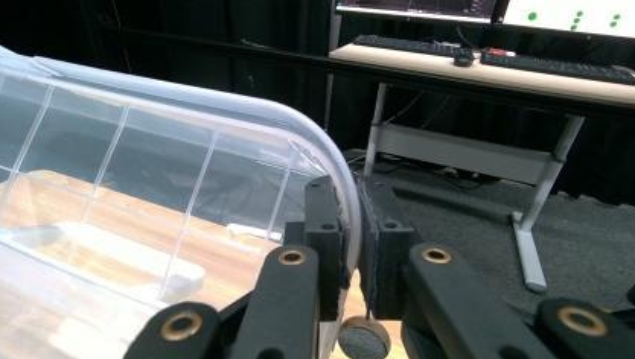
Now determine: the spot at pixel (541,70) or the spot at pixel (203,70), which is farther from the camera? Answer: spot at pixel (203,70)
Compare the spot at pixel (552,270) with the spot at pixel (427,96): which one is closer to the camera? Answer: spot at pixel (552,270)
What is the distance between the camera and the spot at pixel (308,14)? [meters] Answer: 1.82
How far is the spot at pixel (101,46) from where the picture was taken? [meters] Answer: 1.19
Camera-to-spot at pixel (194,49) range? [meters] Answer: 1.11
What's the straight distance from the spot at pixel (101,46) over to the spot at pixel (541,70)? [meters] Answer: 1.50
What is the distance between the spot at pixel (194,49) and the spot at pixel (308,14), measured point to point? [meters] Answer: 0.93
